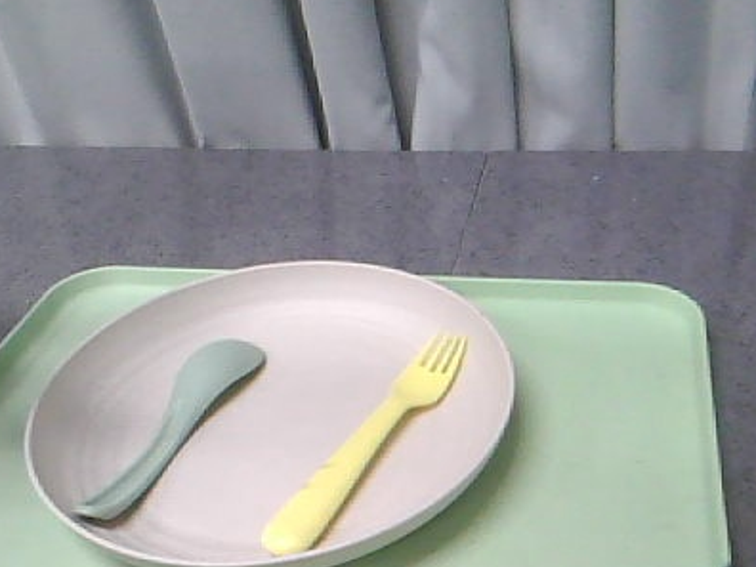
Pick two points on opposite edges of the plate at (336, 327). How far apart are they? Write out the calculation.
Actual span ≈ 22.0 cm
Opposite edges: (43, 498), (505, 344)
Span in the image = √((505 − 43)² + (498 − 344)²) = 487 px
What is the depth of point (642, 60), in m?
0.65
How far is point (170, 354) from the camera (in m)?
0.50
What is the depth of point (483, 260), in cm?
58.1
